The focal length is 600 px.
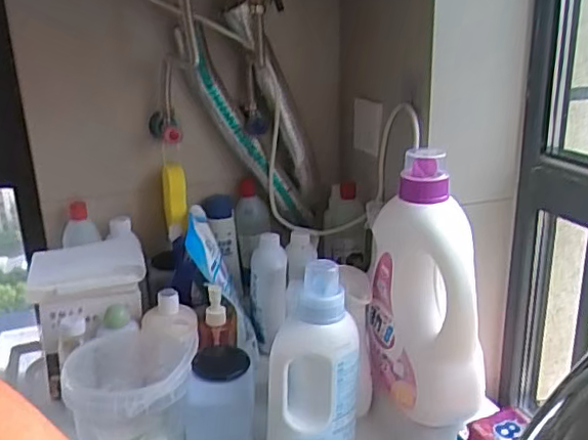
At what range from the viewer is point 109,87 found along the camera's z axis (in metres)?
0.964

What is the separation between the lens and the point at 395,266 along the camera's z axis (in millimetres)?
742

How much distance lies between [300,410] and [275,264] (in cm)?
29.7

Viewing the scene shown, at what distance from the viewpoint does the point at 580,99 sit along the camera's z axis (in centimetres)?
84.1

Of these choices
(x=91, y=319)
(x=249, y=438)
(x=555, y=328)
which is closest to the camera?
(x=249, y=438)

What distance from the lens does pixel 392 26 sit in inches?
34.30

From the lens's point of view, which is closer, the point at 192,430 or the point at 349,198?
the point at 192,430

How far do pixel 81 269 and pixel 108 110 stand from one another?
288 mm

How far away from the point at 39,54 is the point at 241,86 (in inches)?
12.68

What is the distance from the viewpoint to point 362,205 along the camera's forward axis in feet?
3.208

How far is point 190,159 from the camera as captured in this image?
1.031 metres

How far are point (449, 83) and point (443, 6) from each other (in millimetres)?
277

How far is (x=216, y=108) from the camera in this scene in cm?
99.6

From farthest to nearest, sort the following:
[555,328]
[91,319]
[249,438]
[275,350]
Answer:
1. [555,328]
2. [91,319]
3. [249,438]
4. [275,350]

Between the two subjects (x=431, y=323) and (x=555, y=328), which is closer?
(x=431, y=323)

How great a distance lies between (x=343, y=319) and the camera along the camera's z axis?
685mm

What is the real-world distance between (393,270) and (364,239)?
0.252 metres

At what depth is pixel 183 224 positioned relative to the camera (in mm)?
984

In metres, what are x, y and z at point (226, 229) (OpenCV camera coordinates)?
(-0.117, 0.017, 1.047)

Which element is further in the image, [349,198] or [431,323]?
[349,198]

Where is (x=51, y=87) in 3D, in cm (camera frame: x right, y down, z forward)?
(-38.3, -21.0, 94.8)

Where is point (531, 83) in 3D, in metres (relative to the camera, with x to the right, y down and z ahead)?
(0.346, -0.199, 0.874)

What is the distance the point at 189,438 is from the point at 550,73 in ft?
2.293
